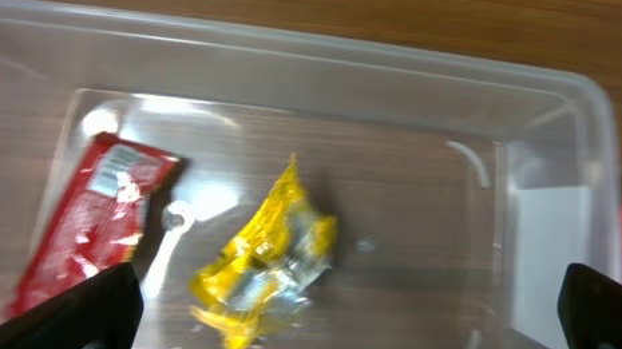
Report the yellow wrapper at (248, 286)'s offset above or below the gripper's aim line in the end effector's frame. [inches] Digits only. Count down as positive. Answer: +4.3
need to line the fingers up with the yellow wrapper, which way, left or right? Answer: left
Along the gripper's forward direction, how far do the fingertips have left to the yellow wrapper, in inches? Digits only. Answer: 4.2
